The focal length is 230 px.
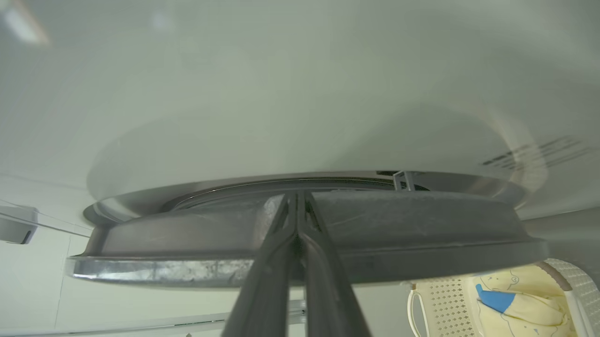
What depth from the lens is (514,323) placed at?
1.144ft

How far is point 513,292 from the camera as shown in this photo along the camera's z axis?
1.241ft

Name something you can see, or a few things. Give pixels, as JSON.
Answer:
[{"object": "door", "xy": [422, 224]}]

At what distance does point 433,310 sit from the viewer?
50.2 cm

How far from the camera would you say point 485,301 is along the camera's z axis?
0.388 meters

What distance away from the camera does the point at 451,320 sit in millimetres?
502
